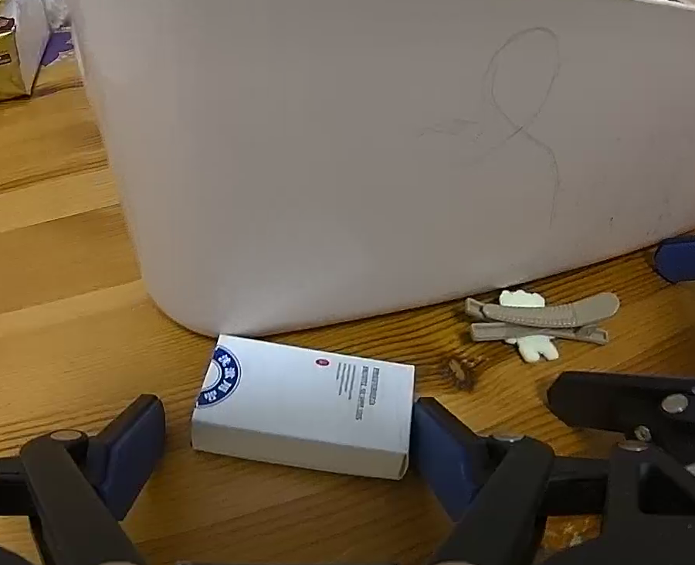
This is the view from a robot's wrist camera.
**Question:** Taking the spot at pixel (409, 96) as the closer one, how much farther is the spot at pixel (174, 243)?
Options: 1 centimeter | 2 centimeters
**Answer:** 2 centimeters

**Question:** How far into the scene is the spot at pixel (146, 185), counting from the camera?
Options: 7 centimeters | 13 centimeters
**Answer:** 13 centimeters

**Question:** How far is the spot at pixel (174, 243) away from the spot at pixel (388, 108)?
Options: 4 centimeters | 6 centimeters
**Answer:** 6 centimeters

